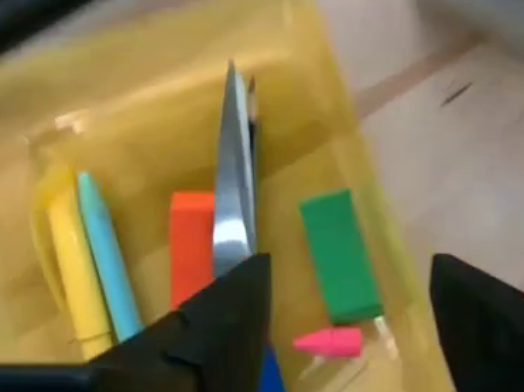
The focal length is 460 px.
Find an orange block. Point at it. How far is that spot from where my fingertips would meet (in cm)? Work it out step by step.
Where the fingertips would meet: at (360, 276), depth ~ 11.0 cm
Orange block: at (191, 244), depth ~ 16.0 cm
Forward = object depth - fingertip depth = 16.0 - 11.0 = 5.0 cm
Right of the fingertips ~ -5.4 cm
Down from the fingertips ~ -0.2 cm
Straight-line distance = sqrt(forward**2 + right**2 + down**2) = sqrt(5.0**2 + (-5.4)**2 + (-0.2)**2) = 7.4 cm
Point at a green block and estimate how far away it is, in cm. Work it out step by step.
Pixel: (336, 253)
Opposite edges: (322, 195), (358, 321)
Size in pixels = sqrt((358 - 322)**2 + (321 - 195)**2) = 131 px
Physical size ~ 4.8 cm
Depth = focal length * physical size / size in pixels = 460 * 4.8 / 131 = 16.9 cm
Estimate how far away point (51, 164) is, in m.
0.17
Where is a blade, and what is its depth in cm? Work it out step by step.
Pixel: (236, 227)
Opposite edges: (218, 169), (253, 169)
Size in pixels = 253 - 218 = 35 px
Physical size ~ 1.2 cm
Depth = focal length * physical size / size in pixels = 460 * 1.2 / 35 = 15.8 cm
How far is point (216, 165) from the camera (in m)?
0.16
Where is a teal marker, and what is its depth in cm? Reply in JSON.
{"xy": [109, 257], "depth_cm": 15.8}
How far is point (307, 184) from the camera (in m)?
0.18
